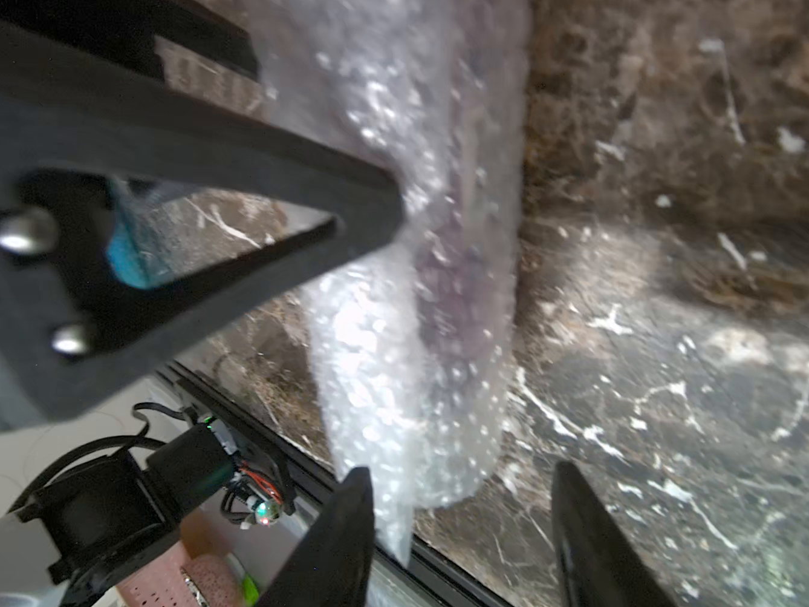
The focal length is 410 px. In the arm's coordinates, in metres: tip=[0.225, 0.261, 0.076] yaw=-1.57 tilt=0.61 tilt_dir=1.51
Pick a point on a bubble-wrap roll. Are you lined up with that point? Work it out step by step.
Bubble-wrap roll: at (448, 272)
Spot straight below the gripper: (572, 338)
Offset right in the picture ≈ -0.021 m
Offset up in the picture ≈ 0.037 m
Picture right, in the arm's axes = (cos(yaw), sin(yaw)) = (cos(-1.57), sin(-1.57)) = (0.001, -1.000)
Picture up, in the arm's axes = (-sin(yaw), cos(yaw)) = (1.000, 0.001)
Move = offset right · picture right + offset up · picture up = -0.021 · (0.001, -1.000) + 0.037 · (1.000, 0.001) = (0.037, 0.021) m
New position = tip + move = (0.225, 0.261) + (0.037, 0.021) = (0.262, 0.282) m
Length of the move = √(0.037² + 0.021²) = 0.043 m
Lined up (within 0.02 m)? 0.043 ≥ 0.02, so no
